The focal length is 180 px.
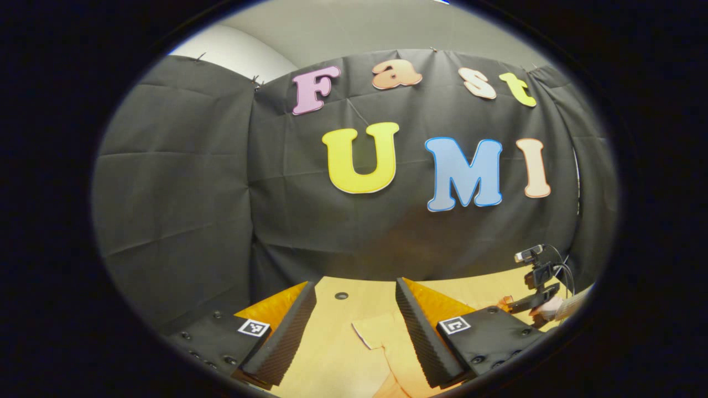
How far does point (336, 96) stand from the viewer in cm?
81.5

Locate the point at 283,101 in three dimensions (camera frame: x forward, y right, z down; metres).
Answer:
(0.930, -0.463, -0.757)

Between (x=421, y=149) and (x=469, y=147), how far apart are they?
0.23 meters

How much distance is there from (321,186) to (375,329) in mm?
701

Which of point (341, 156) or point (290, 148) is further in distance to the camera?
point (290, 148)

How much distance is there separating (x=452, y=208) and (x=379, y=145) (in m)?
0.43

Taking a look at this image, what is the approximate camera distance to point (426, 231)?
688mm

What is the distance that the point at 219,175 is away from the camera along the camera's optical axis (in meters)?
0.77

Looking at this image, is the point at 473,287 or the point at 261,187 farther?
the point at 261,187

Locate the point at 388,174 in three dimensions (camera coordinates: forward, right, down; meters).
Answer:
(0.712, 0.143, -0.132)

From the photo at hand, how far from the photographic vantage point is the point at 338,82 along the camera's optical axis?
0.82 meters

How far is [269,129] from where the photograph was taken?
3.120 feet

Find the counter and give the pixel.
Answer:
[332,354]

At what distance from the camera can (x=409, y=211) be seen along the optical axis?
0.70 meters

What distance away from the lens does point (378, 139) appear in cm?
72.1

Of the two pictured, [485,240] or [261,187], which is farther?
[261,187]

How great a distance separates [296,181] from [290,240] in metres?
0.35

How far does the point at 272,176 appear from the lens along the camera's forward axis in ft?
2.97
